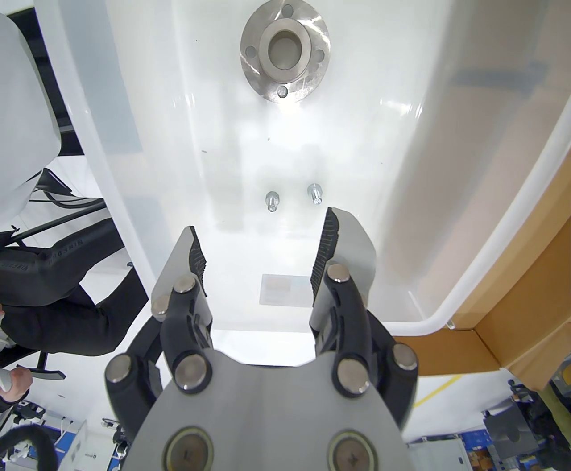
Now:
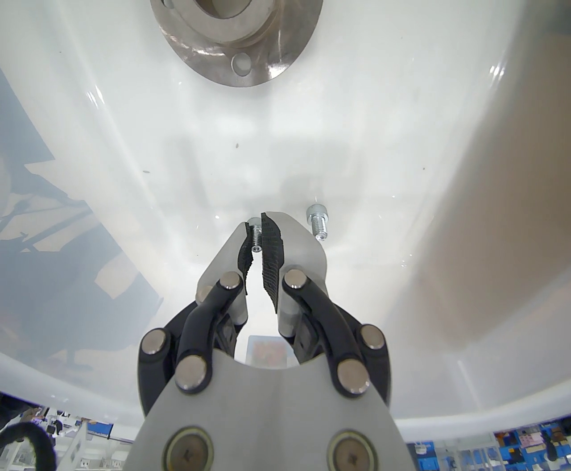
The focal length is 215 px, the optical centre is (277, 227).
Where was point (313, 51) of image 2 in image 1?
[320, 90]
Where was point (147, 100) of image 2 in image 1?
[219, 104]
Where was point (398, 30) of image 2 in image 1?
[365, 83]
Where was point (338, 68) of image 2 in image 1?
[333, 100]
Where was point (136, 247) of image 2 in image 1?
[176, 211]
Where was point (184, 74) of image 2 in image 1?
[246, 93]
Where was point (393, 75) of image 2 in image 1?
[362, 106]
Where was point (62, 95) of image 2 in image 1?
[162, 92]
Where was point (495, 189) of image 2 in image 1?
[421, 174]
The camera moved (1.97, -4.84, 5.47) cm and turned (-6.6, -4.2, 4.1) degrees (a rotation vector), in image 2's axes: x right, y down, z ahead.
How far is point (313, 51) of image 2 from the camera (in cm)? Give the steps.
Match in image 1: (320, 90)
Lens distortion: too large to triangulate
Estimated depth ~ 7.8 cm
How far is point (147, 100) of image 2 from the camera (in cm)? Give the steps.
Match in image 1: (219, 104)
Lens distortion: small
Corrected for the turn = (219, 104) rotated by (6.6, 4.2, -4.1) degrees = (222, 76)
Disparity in x = 222 - 147 = 75 px
Pixels from centre = 222 - 277 = -55 px
Depth = (focal length * move right - pixels from centre * move ahead) / disparity = (215 * 1.97 - (-55) * 5.47) / 75 = (423.55 - (-300.85)) / 75 = 724.4 / 75 = 9.7 cm
